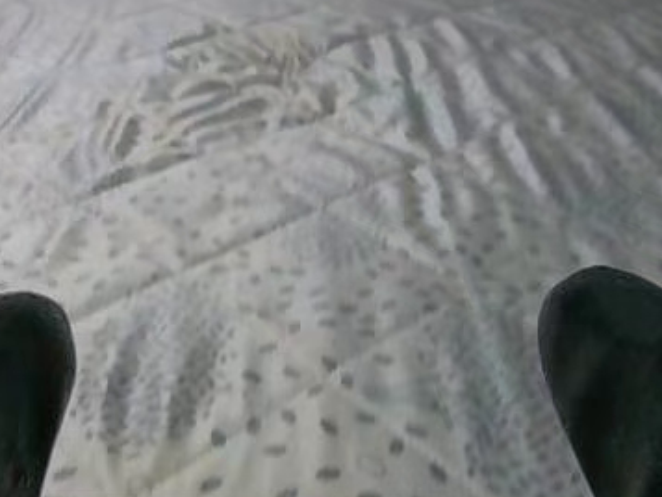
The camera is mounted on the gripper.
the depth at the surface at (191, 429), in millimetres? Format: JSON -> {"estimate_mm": 283}
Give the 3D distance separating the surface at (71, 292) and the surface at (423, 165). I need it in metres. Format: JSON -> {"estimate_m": 0.233}
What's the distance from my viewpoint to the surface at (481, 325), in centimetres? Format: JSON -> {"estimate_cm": 34.6}
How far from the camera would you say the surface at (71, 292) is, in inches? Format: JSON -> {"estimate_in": 13.8}
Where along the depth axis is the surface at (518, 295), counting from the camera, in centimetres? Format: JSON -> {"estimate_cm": 36.8}
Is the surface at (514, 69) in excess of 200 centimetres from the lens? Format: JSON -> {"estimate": false}
